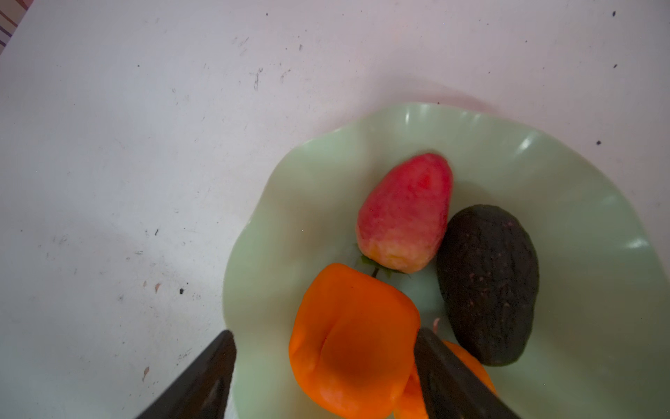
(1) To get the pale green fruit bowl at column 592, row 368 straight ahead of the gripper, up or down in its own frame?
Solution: down
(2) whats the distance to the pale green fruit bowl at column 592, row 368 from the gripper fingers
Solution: 15 centimeters
